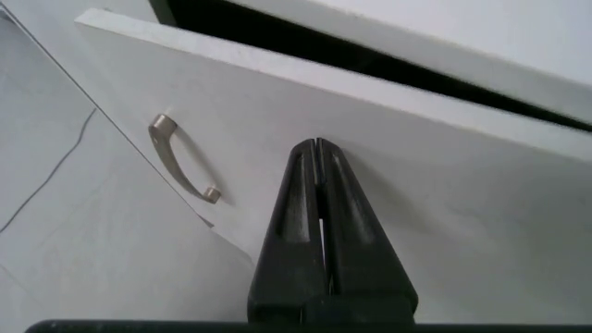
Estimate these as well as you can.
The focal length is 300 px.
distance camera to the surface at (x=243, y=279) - 844 mm
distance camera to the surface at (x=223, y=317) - 804 mm
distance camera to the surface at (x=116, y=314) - 851 mm
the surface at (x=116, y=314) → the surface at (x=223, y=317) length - 320 mm
